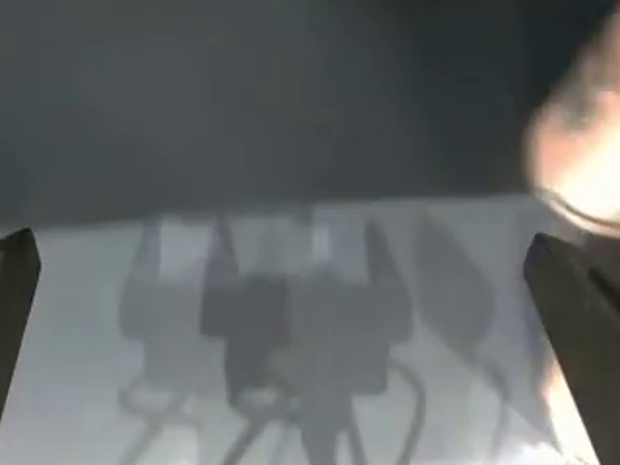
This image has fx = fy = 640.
Point (74, 232) is how far from the camera? -> 315 millimeters
Between point (481, 392) and point (473, 41), how far is it? -> 184 millimeters
Check whether the distance from the camera to point (481, 392) exceeds 130 millimeters. (Y/N) -> Y
